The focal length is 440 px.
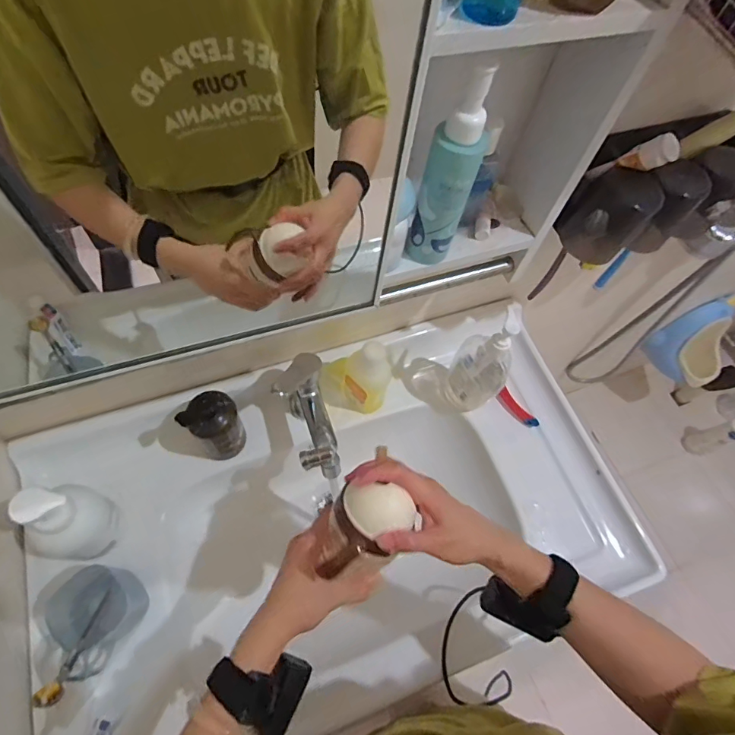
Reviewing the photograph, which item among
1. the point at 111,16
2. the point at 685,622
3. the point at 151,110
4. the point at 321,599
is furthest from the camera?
the point at 685,622

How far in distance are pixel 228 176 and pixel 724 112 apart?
65.8 centimetres

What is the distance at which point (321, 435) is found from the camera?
590 millimetres

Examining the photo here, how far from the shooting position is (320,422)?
1.963ft

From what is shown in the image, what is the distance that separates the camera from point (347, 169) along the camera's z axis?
62.8 cm

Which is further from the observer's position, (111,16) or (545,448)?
(545,448)

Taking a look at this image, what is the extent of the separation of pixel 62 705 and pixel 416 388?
1.970 ft

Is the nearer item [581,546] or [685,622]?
[581,546]

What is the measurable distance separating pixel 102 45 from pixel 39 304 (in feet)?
1.443

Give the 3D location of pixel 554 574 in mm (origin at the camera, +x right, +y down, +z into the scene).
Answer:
(171, 189, 420)

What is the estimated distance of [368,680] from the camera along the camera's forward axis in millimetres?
560

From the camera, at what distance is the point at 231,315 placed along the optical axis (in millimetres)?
811

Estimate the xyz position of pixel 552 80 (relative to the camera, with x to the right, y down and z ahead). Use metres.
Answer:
(0.167, -0.259, 0.397)

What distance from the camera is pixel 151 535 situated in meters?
0.593

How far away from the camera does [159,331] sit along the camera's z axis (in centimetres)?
77.0

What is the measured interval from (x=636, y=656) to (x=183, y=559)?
53.0cm

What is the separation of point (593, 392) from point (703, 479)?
0.438 meters

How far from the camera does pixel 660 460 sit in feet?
5.341

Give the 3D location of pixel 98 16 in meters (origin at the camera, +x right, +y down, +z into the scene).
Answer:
(-0.300, -0.392, 0.470)

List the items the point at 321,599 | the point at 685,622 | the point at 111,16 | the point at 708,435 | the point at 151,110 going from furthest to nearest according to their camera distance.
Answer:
1. the point at 708,435
2. the point at 685,622
3. the point at 151,110
4. the point at 111,16
5. the point at 321,599

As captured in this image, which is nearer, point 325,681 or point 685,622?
point 325,681

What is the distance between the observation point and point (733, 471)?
149.4cm

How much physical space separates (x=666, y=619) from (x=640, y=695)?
1258 millimetres
